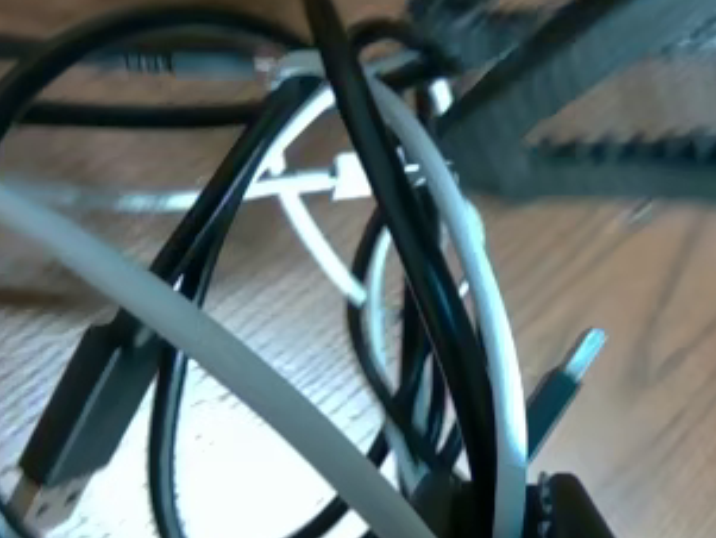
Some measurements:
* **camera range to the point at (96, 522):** 0.225 metres
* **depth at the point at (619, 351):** 0.303 metres
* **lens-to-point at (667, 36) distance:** 0.102 metres
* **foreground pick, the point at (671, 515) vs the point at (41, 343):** the point at (41, 343)
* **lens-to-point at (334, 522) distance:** 0.242 metres
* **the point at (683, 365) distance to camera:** 0.322 metres
